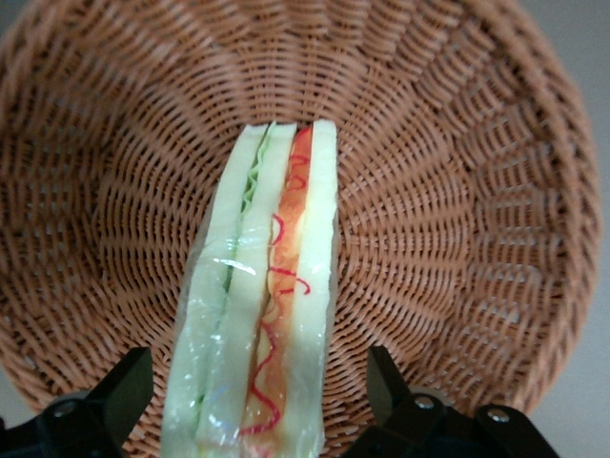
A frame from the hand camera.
Query: From where the camera stands, is the spot at <515, 204> or the spot at <352, 406> closer? Answer in a sentence.
Result: The spot at <515, 204> is nearer.
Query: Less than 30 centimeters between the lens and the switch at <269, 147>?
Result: I can't tell, because I don't see any switch.
